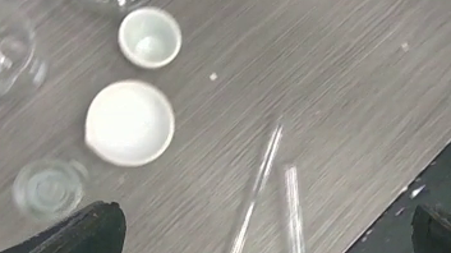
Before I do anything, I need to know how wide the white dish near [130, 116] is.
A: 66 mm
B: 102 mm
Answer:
A
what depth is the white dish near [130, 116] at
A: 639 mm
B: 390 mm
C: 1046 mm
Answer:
B
